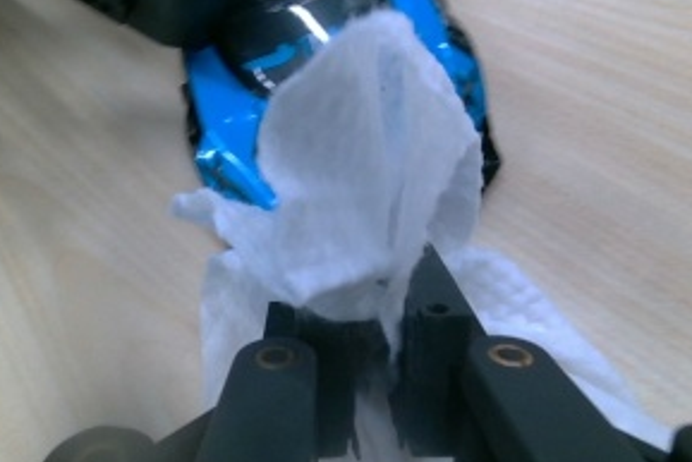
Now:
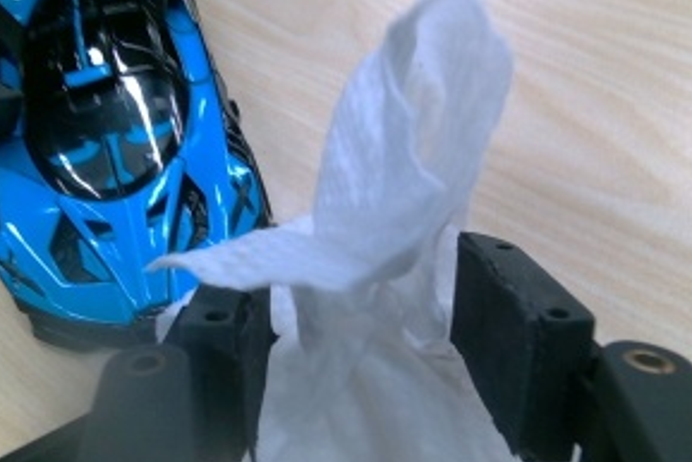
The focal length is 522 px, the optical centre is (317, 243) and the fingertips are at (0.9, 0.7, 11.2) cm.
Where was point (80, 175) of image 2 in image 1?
[276, 80]
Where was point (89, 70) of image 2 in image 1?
out of view
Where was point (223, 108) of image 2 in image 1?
[432, 2]
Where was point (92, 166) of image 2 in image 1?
[287, 69]
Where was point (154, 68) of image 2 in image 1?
out of view
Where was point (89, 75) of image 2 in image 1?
out of view
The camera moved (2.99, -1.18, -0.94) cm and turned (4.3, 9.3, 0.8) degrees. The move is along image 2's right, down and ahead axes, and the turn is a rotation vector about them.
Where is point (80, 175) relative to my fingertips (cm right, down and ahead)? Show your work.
In image 1: (276, 80)
Lens distortion: small
With the camera's turn undone = (276, 80) rotated by (-4.3, -9.3, -0.8) degrees = (189, 120)
Disparity in x = 189 − 80 = 109 px
Pixels from centre = 189 − 317 = -128 px
Depth = (focal length × move right − pixels from centre × move ahead) / disparity = (522 × 2.99 − (-128) × (-0.94)) / 109 = (1560.78 − 120.32) / 109 = 1440.46 / 109 = 13.2 cm
Right of the camera = (x − centre x) × depth / focal length = (80 − 317) × 13.2 / 522 = -6.0 cm
Down from the camera = (y − centre y) × depth / focal length = (175 − 243) × 13.2 / 522 = -1.7 cm
Offset = (right, down, depth) − fingertips = (-6.0, -1.7, 13.2) − (0.9, 0.7, 11.2) = (-6.9, -2.4, 2.0) cm
Between the fingers? no
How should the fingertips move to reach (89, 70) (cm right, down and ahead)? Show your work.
In image 1: out of view, so can't triangulate
Estimated depth ≈ 13.7 cm
Right of the camera = (x − centre x) × depth / focal length = (89 − 317) × 13.7 / 522 = -6.0 cm
Down from the camera = (y − centre y) × depth / focal length = (70 − 243) × 13.7 / 522 = -4.5 cm
Offset = (right, down, depth) − fingertips = (-6.0, -4.5, 13.7) − (0.9, 0.7, 11.2) = (-6.9, -5.2, 2.5) cm
Between the fingers? no
